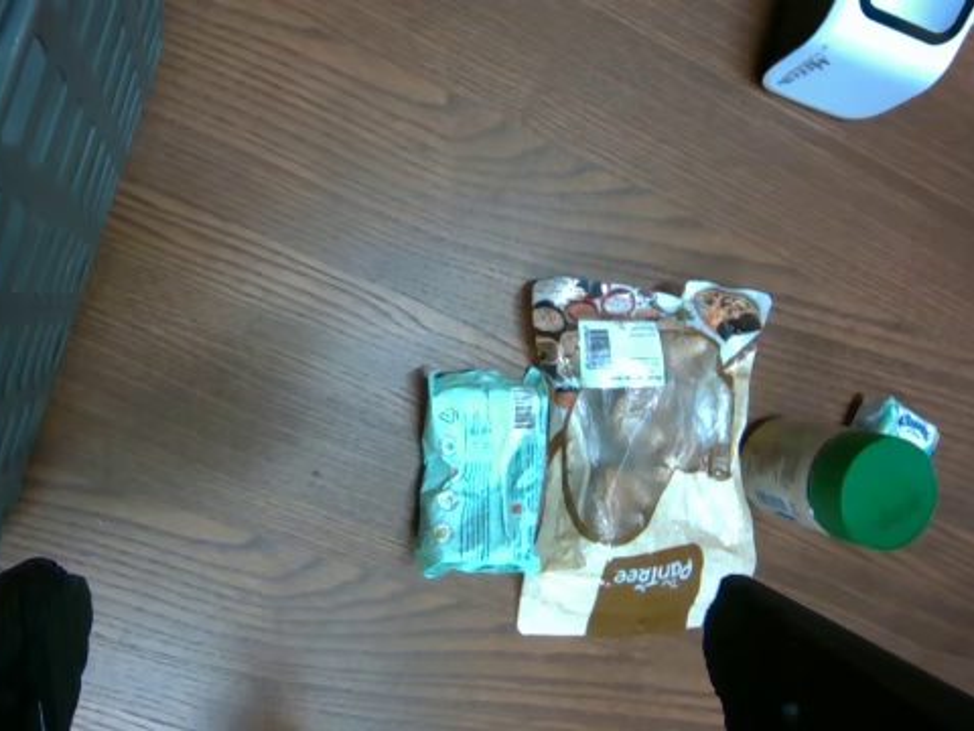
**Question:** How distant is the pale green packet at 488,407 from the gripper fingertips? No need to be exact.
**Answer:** Around 29 centimetres to the pale green packet at 488,407.

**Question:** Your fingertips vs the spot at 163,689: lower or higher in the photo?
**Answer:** The fingertips are higher in the photo.

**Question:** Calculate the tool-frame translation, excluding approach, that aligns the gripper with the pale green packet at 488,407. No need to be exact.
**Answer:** Aligning the claw with the pale green packet at 488,407 in the end effector's frame takes 5 centimetres to the right and 12 centimetres down.

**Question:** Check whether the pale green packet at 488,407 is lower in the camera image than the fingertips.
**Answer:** No.

